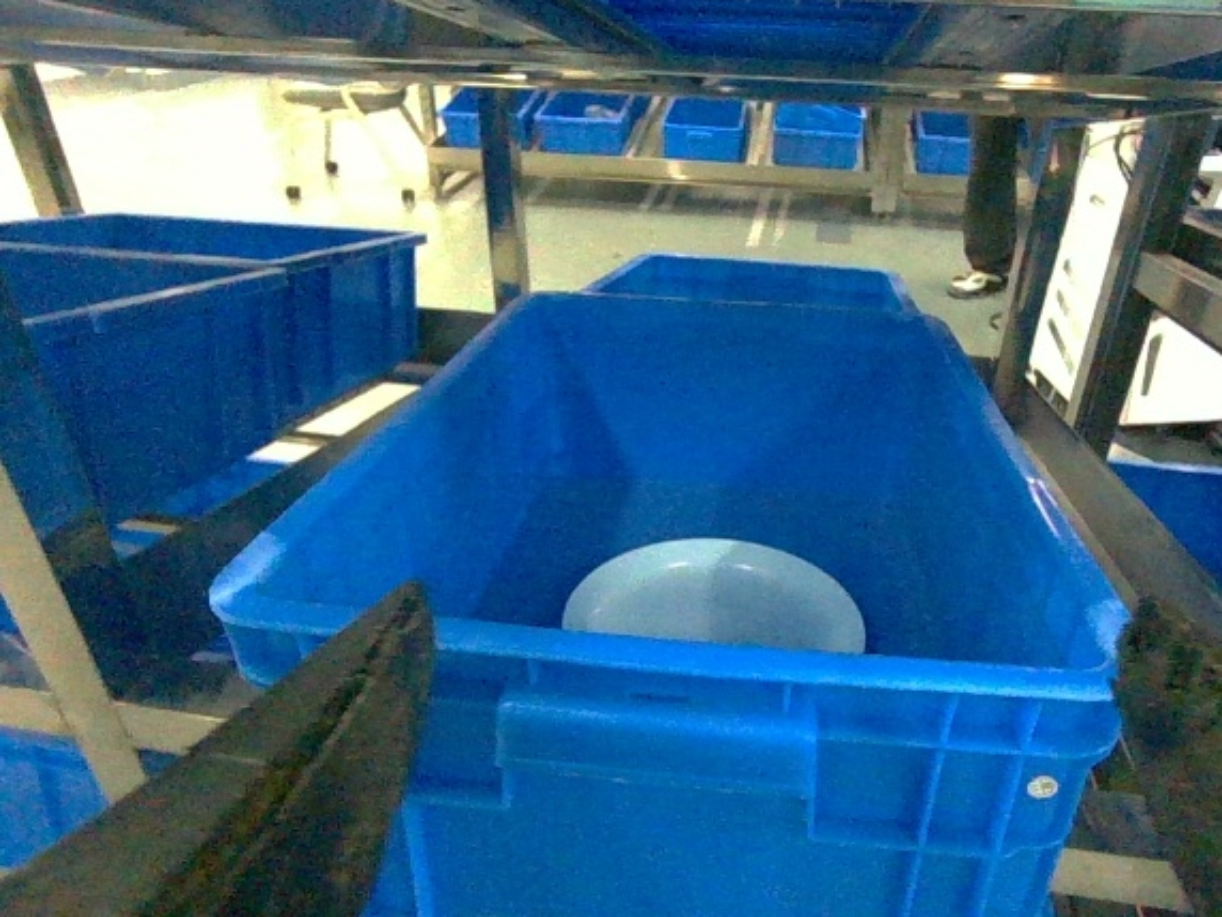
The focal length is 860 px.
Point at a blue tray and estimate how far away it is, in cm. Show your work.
Pixel: (663, 779)
Edges: (212, 605), (1120, 605)
Apparent size = 1120 − 212 = 908 px
Real size ≈ 31.0 cm
Distance from the camera = focal length × real size / apparent size = 860 × 31.0 / 908 = 29.4 cm
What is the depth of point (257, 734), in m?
0.072
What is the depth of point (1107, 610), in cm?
29.3
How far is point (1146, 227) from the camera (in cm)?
88.8
